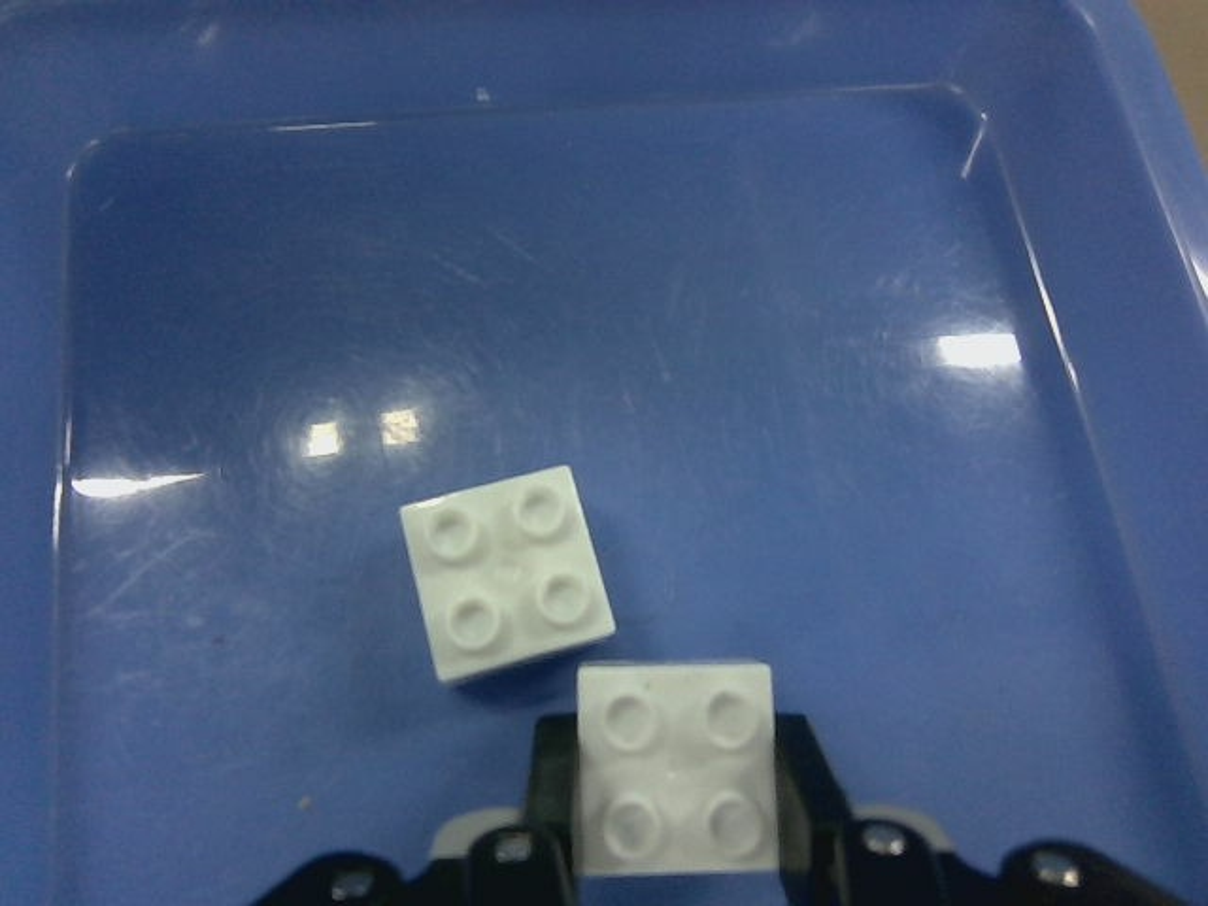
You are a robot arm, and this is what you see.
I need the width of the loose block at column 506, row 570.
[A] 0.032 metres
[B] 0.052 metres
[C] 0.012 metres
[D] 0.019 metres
[A] 0.032 metres
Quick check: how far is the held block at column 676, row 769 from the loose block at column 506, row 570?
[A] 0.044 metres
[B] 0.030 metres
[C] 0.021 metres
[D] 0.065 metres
[A] 0.044 metres
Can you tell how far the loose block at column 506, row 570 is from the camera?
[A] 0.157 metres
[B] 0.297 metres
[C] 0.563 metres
[A] 0.157 metres
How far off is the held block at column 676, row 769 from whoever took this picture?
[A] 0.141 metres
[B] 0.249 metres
[A] 0.141 metres
